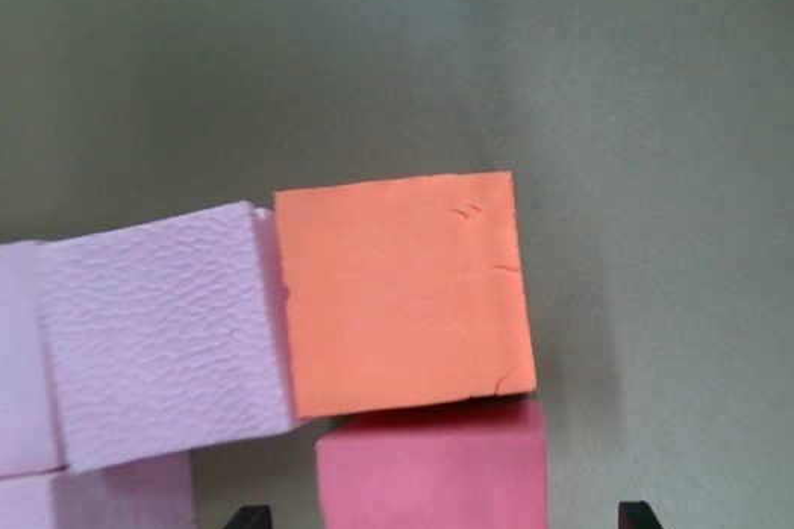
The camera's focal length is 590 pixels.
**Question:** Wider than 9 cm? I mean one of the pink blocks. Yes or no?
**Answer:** No

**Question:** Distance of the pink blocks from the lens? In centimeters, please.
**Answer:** 14.9 cm

